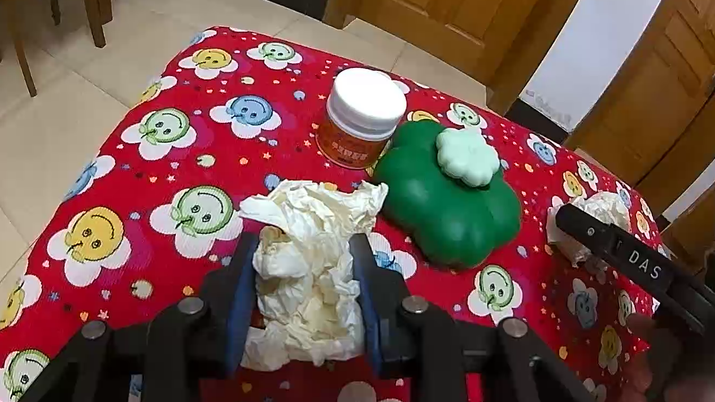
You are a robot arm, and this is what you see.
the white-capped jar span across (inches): 1.5
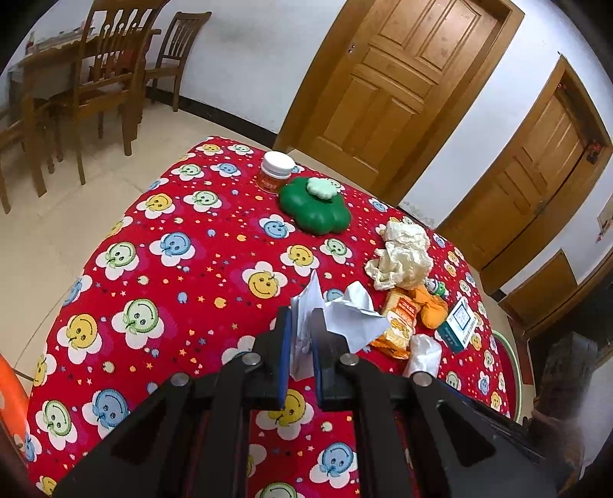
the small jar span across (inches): 1.5
